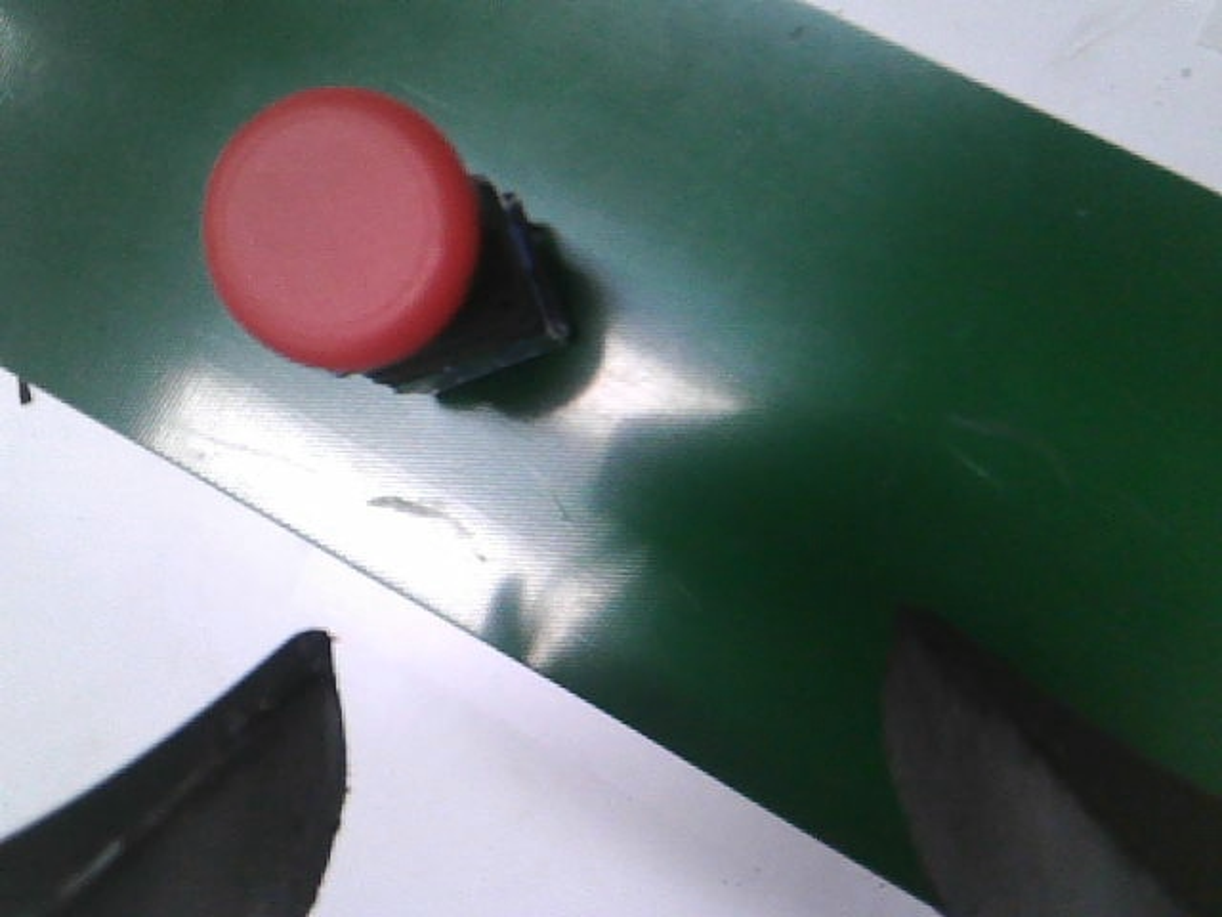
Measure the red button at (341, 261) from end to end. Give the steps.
Physical size ≈ 3.8 cm
Opposite edges: (341, 88), (341, 371)
Size in pixels = 371 − 88 = 283 px
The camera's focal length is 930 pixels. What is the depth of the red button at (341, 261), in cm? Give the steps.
Depth = focal length × physical size / size in pixels = 930 × 3.8 / 283 = 12.5 cm
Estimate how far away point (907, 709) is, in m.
0.108
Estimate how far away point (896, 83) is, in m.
0.185
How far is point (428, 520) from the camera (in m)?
0.197
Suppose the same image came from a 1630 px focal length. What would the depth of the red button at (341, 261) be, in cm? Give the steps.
Depth = focal length × physical size / size in pixels = 1630 × 3.8 / 283 = 21.9 cm
